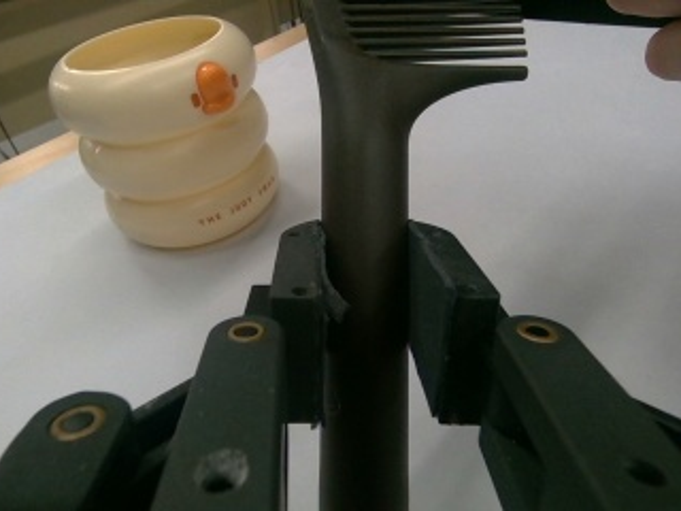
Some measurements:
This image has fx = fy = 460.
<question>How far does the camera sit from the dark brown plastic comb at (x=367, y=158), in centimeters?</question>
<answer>8.8 cm.</answer>
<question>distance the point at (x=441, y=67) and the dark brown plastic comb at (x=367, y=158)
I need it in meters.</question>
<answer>0.023 m.</answer>
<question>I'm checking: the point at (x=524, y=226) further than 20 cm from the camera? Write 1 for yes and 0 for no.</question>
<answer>1</answer>
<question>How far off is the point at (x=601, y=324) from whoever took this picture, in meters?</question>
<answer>0.193 m.</answer>
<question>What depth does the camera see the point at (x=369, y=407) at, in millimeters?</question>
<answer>91 mm.</answer>
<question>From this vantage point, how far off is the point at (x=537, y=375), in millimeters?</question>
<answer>63 mm.</answer>
